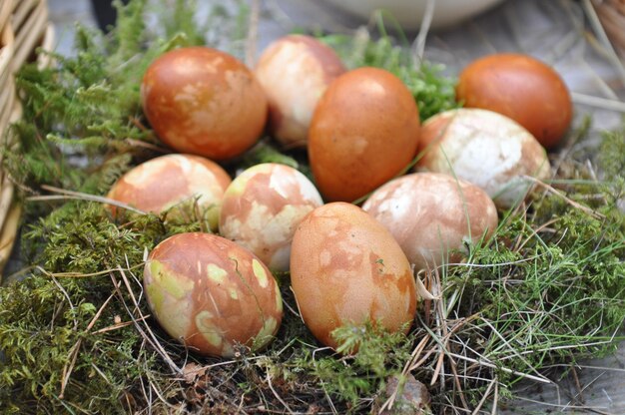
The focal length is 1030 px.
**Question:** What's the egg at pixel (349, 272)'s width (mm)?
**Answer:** roughly 43 mm

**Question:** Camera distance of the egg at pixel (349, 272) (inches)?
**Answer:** roughly 14.5 in

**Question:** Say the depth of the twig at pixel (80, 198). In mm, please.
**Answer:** roughly 425 mm

